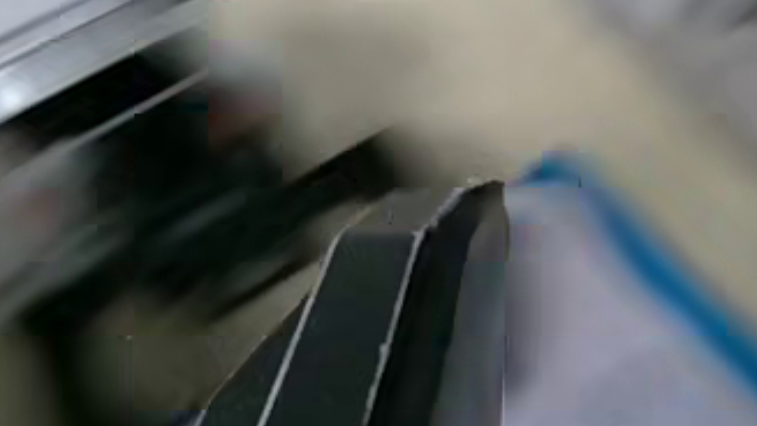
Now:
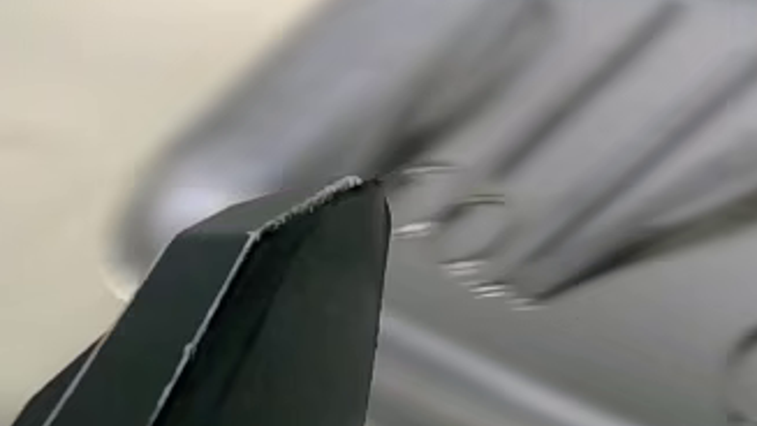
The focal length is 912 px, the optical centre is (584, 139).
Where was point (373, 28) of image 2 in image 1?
out of view
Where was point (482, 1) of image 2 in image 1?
out of view
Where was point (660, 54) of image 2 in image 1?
out of view
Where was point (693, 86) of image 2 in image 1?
out of view
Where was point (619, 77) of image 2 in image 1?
out of view
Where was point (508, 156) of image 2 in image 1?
out of view
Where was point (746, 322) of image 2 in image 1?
out of view
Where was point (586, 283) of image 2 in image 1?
out of view
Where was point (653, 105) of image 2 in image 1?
out of view
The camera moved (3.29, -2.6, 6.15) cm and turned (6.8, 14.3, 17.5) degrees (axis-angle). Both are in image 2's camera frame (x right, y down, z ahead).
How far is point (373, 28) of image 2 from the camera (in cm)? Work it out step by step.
Match in image 1: out of view, so can't triangulate
Depth ≈ 29.5 cm
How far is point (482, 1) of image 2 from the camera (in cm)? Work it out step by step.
Match in image 1: out of view, so can't triangulate
Depth ≈ 31.3 cm
